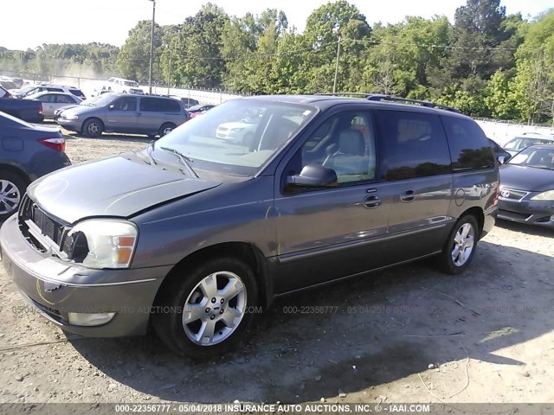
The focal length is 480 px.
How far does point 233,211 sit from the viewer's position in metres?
3.15

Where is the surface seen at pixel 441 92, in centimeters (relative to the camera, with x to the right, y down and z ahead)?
(2167, -1519, 6284)

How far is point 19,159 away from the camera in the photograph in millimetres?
5715

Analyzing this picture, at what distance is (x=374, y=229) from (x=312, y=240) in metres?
0.74

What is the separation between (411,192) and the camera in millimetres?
4375

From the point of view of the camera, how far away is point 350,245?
3.92 m

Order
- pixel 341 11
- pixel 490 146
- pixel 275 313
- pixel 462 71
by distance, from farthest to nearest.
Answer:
pixel 341 11 > pixel 462 71 > pixel 490 146 > pixel 275 313

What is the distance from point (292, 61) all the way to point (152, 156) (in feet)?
238

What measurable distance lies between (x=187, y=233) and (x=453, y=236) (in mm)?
3325

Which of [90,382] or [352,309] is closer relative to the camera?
[90,382]

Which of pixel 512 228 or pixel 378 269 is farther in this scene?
pixel 512 228

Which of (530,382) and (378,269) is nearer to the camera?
(530,382)

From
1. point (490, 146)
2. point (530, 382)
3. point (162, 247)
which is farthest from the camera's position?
point (490, 146)

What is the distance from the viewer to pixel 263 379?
3127mm

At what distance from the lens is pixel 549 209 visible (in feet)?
24.7

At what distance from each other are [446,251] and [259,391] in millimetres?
2996

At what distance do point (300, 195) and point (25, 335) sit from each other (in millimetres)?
2181

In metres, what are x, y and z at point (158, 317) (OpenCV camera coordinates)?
(-0.74, 0.69, 2.99)

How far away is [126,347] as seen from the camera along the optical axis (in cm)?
333

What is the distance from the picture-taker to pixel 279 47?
75875 millimetres

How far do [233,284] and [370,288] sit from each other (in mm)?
1998

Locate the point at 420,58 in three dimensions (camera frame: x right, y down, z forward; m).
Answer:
(20.03, -20.88, 66.88)

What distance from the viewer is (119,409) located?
2.72 m
